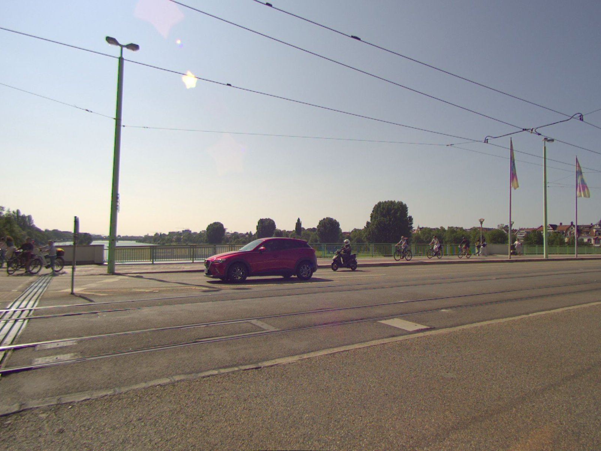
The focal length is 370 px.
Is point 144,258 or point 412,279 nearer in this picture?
point 412,279

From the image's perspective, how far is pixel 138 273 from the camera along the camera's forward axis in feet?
50.3

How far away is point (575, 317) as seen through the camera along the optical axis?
674 cm

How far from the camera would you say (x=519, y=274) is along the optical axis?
14.0 m

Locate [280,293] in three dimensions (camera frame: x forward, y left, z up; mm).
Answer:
(8837, 484, -1575)

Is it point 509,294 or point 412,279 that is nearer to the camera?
point 509,294

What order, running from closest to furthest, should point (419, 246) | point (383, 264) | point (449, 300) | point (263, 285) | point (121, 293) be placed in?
1. point (449, 300)
2. point (121, 293)
3. point (263, 285)
4. point (383, 264)
5. point (419, 246)

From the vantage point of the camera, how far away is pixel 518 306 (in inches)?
296

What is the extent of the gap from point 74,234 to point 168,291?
2.81 metres

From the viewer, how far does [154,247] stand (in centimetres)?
2220

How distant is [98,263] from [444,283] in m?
18.1

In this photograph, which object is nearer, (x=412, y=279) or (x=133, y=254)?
(x=412, y=279)

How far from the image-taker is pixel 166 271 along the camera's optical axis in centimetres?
1603

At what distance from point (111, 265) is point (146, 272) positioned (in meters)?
2.43

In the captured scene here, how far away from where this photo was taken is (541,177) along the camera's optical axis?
116 ft

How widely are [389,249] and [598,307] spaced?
23068mm

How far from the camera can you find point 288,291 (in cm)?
933

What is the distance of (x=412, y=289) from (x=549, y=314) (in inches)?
128

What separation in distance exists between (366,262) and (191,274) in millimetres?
11550

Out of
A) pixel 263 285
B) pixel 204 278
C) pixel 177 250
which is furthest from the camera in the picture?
pixel 177 250

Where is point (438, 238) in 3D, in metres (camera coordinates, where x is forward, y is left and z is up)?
(30.17, -11.12, -0.98)

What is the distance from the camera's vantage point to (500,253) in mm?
32137

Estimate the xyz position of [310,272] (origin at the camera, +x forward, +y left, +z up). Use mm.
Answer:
(13558, -337, -1661)
